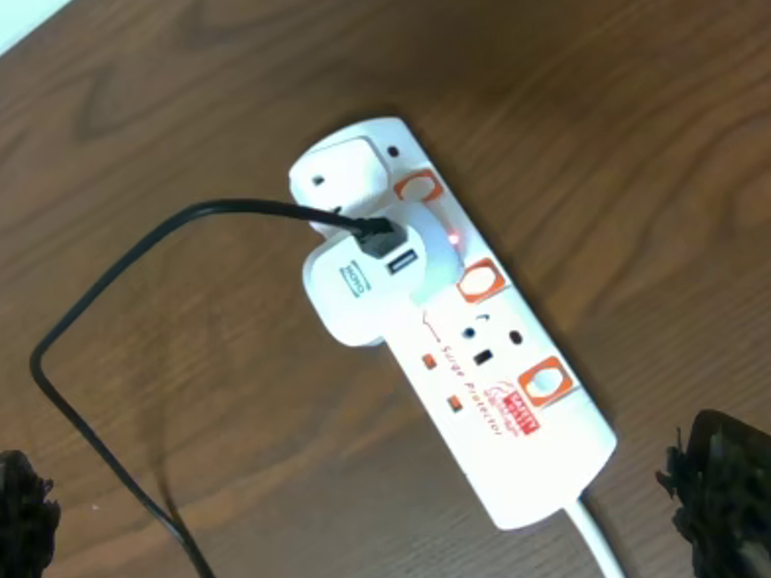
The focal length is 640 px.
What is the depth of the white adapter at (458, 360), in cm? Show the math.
Real span ≈ 20.7 cm
Opposite edges: (312, 148), (560, 507)
Apparent span = √((560 - 312)² + (507 - 148)²) = 436 px
Distance = focal length · real span / apparent span = 640 · 20.7 / 436 = 30.4 cm
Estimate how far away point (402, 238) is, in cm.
27.9
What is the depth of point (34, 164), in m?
0.42
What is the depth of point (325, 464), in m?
0.33
